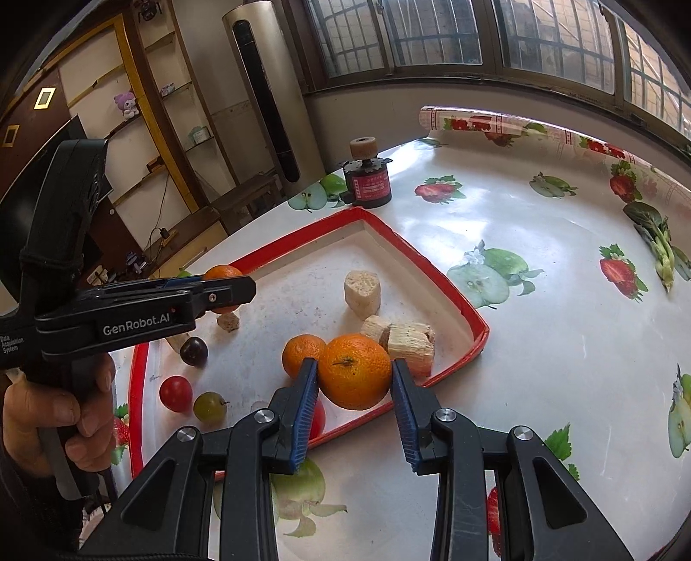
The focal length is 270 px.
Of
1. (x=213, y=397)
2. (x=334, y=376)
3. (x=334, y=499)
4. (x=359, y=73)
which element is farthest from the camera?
(x=359, y=73)

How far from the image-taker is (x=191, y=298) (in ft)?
0.353

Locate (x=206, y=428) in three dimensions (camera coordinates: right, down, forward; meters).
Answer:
(-0.121, 0.109, 0.176)

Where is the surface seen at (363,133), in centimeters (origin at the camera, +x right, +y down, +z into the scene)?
(7.3, -110.0, 154.4)

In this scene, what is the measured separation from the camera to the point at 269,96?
4.346 feet

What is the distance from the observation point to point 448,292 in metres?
0.190

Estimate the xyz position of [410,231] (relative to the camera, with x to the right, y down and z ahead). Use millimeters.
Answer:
(66, -74, 288)

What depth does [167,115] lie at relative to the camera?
3.759ft

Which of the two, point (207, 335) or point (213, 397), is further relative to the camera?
point (207, 335)

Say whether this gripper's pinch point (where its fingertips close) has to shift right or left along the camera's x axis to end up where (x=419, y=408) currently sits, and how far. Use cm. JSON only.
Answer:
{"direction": "right", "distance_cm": 2.2}

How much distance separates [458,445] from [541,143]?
52.5 centimetres

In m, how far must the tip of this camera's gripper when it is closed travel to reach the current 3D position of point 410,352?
0.045

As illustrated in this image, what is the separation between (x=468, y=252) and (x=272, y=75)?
6.011 ft

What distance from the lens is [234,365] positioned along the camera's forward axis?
0.213m

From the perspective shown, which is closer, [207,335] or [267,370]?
[267,370]

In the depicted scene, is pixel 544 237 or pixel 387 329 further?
pixel 544 237

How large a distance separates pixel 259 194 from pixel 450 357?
1496 mm

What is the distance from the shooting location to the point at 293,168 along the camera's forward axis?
1.756 meters

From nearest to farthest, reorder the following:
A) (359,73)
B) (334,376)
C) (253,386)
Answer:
(334,376), (253,386), (359,73)

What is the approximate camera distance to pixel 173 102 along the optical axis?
114.8 centimetres

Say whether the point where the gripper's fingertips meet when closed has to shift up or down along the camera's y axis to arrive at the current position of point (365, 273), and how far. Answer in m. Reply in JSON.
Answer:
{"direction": "up", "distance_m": 0.055}

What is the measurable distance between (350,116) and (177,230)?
1469 mm

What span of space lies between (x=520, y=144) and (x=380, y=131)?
1.327 metres

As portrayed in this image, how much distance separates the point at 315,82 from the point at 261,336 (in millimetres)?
2067

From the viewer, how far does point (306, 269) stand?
0.909ft

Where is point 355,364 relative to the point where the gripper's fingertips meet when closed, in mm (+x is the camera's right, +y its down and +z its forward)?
(0, -9, -21)

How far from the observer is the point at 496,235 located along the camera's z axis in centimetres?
25.3
